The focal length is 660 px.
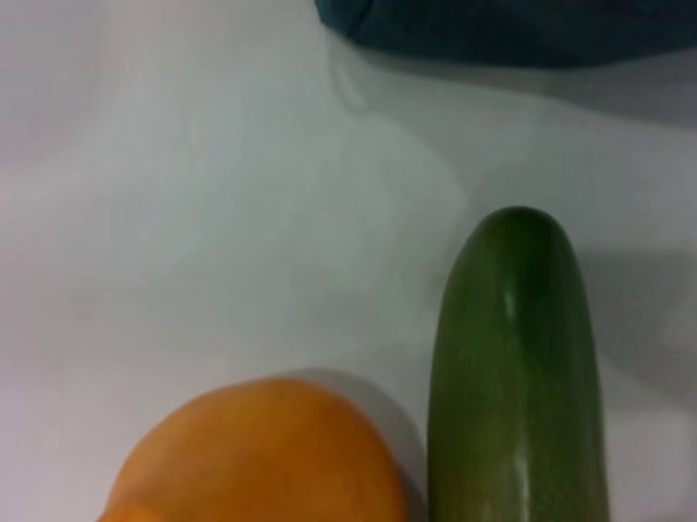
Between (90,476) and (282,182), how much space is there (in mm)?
106

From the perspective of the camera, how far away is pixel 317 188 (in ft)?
0.69

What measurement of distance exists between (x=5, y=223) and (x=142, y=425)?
0.254ft

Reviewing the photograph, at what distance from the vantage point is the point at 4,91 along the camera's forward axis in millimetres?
219

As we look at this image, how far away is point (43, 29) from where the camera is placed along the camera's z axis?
0.723 ft

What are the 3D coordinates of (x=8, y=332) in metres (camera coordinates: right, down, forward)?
(-0.107, 0.021, 0.205)

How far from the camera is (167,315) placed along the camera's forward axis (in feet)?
0.67

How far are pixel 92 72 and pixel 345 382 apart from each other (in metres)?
0.13

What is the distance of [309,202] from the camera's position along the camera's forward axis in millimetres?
208

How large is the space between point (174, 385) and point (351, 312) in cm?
5.8

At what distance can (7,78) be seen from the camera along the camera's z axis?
220 mm

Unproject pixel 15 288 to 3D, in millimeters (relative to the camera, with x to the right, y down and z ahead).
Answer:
(-105, 8, 207)

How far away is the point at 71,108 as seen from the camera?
0.708 ft

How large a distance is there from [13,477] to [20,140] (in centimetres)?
10.5

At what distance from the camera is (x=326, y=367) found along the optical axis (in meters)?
0.20

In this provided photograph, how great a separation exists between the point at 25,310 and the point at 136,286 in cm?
3.5

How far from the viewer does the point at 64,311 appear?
205 millimetres

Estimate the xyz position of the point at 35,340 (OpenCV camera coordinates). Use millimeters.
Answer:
(-98, 24, 204)
